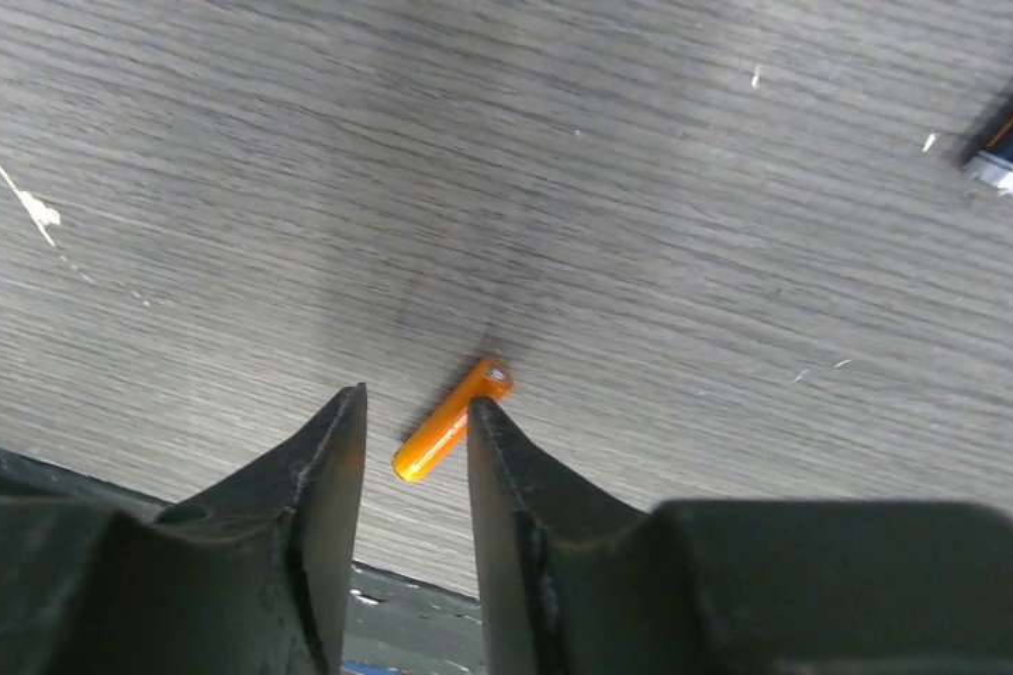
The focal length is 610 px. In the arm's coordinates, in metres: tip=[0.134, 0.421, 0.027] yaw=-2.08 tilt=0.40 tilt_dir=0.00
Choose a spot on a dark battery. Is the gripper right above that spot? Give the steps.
Dark battery: at (992, 168)
Where the gripper would land: (426, 376)
Gap right in the picture ≈ 0.105 m
Gap up in the picture ≈ 0.062 m
Picture right, in the arm's axes = (cos(yaw), sin(yaw)) = (cos(-2.08), sin(-2.08)) = (-0.487, -0.873)
Picture up, in the arm's axes = (-sin(yaw), cos(yaw)) = (0.873, -0.487)
Move = gap right × picture right + gap up × picture up = 0.105 × (-0.487, -0.873) + 0.062 × (0.873, -0.487) = (0.003, -0.122) m
Target = tip + move = (0.134, 0.421) + (0.003, -0.122) = (0.137, 0.299) m
Distance to move = √(0.003² + (-0.122)²) = 0.122 m
Lined up (within 0.02 m)? 0.122 ≥ 0.02, so no
